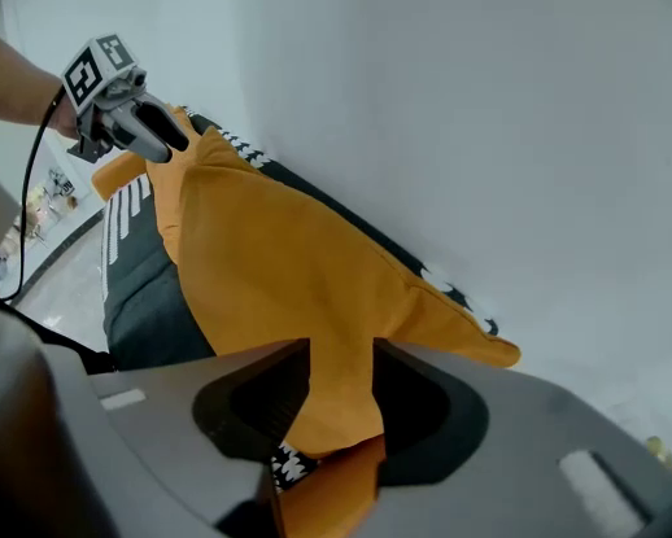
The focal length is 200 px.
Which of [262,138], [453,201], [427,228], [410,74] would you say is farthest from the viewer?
[262,138]

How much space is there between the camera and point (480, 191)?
0.143 meters

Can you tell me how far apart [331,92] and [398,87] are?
0.094 m

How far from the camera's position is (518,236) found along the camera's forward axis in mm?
138

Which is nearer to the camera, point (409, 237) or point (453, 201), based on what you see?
point (453, 201)

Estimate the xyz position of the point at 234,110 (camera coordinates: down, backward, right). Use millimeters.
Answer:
(-386, -367, -261)

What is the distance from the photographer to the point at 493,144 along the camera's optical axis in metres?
0.110

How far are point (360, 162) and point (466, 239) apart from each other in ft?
0.517

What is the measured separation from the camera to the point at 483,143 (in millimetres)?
116

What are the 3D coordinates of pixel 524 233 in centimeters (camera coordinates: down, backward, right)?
(-2.7, -13.2, 17.1)

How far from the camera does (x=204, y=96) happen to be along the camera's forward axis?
447mm

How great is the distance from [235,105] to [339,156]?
1.170 ft

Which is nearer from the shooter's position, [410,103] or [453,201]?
[410,103]

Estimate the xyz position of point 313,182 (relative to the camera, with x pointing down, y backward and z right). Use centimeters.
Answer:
(-15.2, -32.2, -4.1)

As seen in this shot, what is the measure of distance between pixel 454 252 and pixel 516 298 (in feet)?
0.300

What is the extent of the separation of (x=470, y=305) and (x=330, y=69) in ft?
1.118

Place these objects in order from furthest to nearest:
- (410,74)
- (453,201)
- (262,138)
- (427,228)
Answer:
(262,138)
(427,228)
(453,201)
(410,74)

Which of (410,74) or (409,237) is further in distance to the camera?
(409,237)

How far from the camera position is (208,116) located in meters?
0.517

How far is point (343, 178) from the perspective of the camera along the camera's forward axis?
265 millimetres

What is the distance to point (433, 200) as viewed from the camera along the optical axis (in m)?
0.186

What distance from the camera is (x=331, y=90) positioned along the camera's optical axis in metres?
0.179

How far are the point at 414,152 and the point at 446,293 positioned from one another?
177 mm
